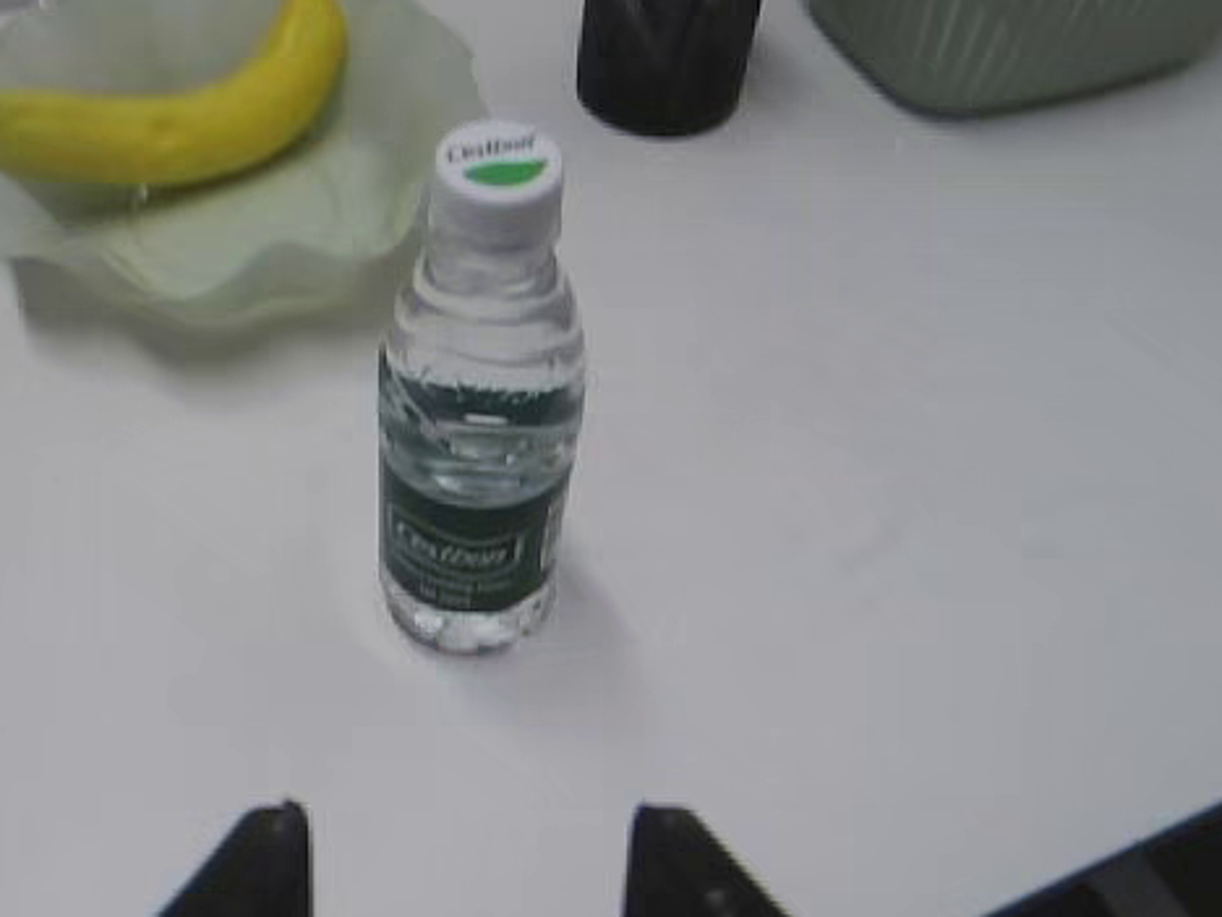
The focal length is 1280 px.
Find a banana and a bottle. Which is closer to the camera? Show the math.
Banana: at (223, 129), depth ≈ 53.8 cm
Bottle: at (484, 353), depth ≈ 32.8 cm
Depths: 32.8 < 53.8
Closer: bottle
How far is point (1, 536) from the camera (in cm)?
44.8
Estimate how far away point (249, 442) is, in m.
0.477
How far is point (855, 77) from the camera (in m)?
0.624
